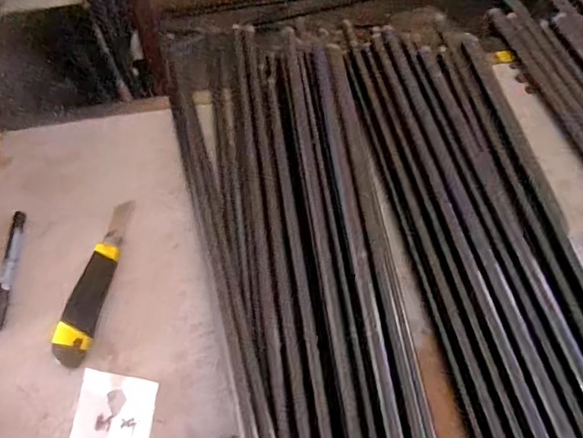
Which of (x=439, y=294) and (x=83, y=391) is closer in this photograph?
(x=83, y=391)

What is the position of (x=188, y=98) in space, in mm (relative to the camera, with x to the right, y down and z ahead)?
(-145, -168, 661)

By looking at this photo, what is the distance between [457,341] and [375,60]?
402 mm

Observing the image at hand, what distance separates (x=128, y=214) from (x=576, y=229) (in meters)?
0.56

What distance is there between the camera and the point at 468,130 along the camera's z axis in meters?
0.65

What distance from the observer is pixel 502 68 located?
74.3 centimetres

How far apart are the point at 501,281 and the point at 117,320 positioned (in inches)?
16.51

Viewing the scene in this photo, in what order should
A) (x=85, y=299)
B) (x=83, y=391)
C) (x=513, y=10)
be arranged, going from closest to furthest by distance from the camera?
(x=83, y=391)
(x=85, y=299)
(x=513, y=10)

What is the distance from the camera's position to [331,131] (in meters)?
0.59

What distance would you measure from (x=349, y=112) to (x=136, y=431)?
1.456 feet

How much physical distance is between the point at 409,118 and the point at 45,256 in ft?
1.61

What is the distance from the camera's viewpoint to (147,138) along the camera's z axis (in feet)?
2.01

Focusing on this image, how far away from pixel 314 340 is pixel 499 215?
273 mm

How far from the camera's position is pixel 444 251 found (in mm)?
558

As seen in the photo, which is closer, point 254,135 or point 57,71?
point 254,135

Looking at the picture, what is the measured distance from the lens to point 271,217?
54.5cm

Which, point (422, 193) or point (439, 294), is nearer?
point (439, 294)

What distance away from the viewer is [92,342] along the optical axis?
0.49 meters

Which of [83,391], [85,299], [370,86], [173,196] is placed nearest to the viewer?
[83,391]

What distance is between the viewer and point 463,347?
51.4 cm

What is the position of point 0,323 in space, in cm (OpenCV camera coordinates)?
(-31.9, 11.4, 50.3)

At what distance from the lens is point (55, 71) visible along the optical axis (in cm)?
84.9

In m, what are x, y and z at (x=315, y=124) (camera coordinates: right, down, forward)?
(0.030, -0.119, 0.604)
